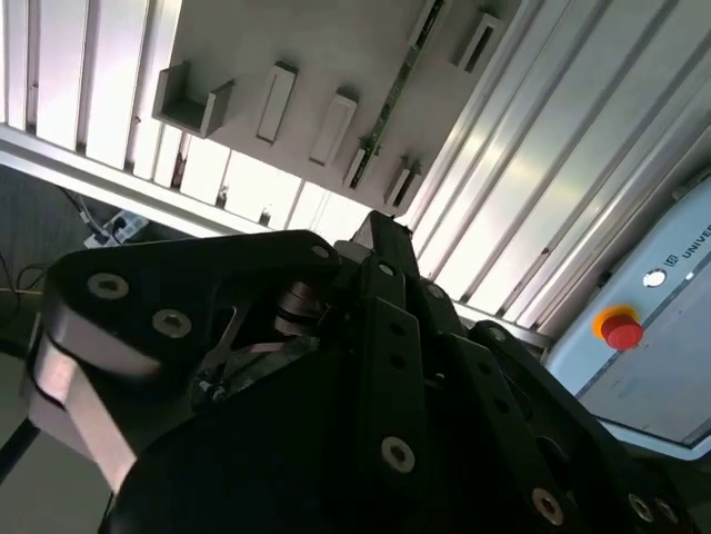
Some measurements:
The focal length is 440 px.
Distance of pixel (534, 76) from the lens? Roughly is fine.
31 centimetres.

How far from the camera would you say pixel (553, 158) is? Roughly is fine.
34 centimetres.

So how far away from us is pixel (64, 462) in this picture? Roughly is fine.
137 centimetres.

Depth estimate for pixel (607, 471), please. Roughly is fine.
9 centimetres.

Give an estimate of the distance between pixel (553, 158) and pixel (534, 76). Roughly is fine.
7 centimetres.

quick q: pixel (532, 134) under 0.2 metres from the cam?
No.

